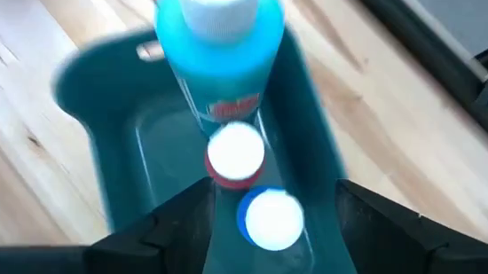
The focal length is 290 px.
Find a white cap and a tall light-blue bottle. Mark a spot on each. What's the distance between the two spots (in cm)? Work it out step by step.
White cap: pixel (218, 1), depth ≈ 8.1 cm
Tall light-blue bottle: pixel (220, 23), depth ≈ 9.0 cm
Offset in the image plane ≈ 0.3 cm
Depth offset = 9.0 − 8.1 = 0.9 cm
Total distance = √(offset in the image plane² + depth offset²) = √(0.3² + 0.9²) = 0.9 cm
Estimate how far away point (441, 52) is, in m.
0.246
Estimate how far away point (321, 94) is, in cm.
25.3
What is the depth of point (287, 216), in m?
0.129
